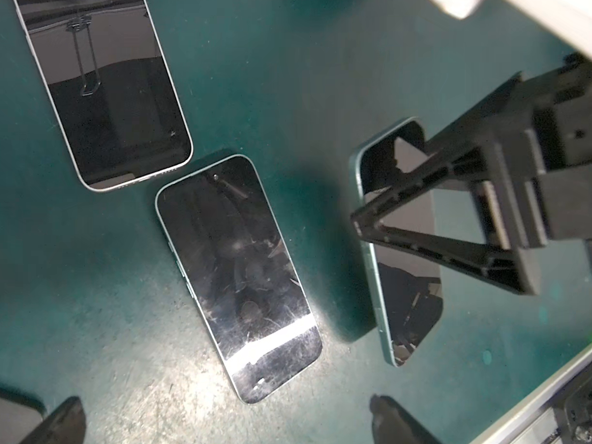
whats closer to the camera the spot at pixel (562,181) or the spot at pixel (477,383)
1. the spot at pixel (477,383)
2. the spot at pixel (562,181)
2.

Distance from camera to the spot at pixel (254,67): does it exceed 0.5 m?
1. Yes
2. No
2.

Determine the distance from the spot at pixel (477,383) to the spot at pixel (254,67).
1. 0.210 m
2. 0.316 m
2.

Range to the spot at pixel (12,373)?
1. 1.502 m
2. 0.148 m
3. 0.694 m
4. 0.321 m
2.

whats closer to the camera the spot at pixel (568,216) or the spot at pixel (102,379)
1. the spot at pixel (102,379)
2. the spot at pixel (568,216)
2.

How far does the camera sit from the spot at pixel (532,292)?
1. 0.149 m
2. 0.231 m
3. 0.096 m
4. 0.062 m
1.

